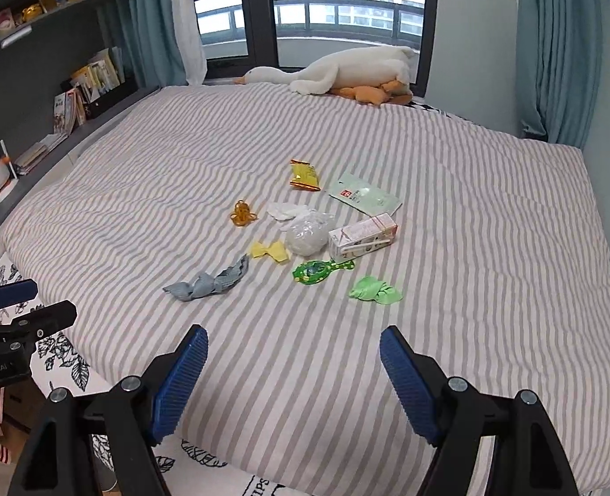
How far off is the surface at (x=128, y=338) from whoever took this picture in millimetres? 338 mm
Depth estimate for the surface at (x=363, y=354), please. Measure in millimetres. 336 mm
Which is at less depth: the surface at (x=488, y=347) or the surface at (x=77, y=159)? The surface at (x=488, y=347)
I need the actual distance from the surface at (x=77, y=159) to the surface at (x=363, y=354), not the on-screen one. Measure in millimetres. 1272 mm
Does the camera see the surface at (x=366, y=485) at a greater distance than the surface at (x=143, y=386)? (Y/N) Y
